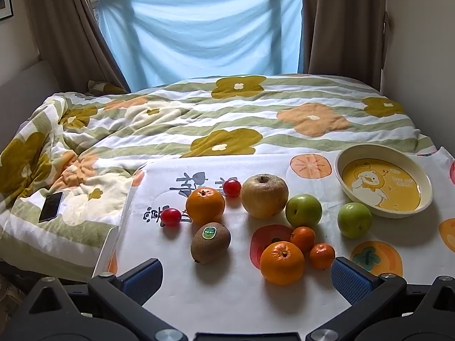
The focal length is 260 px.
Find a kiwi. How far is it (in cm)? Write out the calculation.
Pixel: (210, 242)
Edge pixels: (192, 258), (225, 227)
Size in the image = √((225 - 192)² + (258 - 227)²) = 45 px
Actual size ≈ 6.2 cm
Depth = focal length × actual size / size in the image = 260 × 6.2 / 45 = 35.8 cm
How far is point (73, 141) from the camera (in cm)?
94.0
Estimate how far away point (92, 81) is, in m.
1.461
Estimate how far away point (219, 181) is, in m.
0.486
